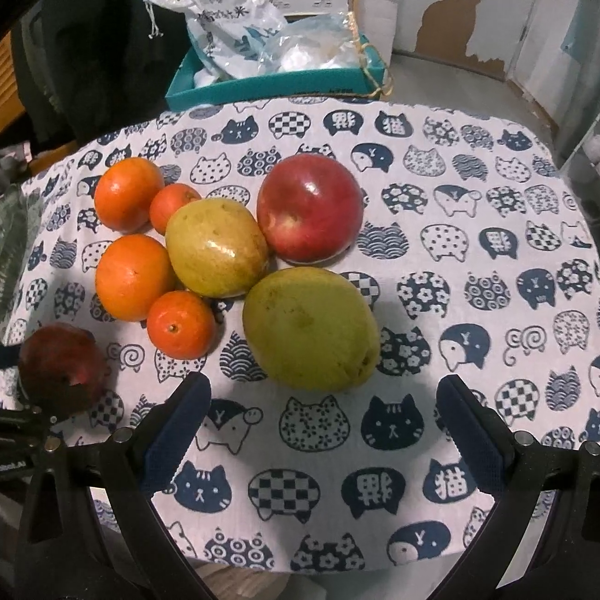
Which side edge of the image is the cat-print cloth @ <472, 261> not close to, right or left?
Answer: left
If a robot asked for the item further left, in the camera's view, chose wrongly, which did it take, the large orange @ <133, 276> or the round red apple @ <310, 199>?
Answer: the round red apple
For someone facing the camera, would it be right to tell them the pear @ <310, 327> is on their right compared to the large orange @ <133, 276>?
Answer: no
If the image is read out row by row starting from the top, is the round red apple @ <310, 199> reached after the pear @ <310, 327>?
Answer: no
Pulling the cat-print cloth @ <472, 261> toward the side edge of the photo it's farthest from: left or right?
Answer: left
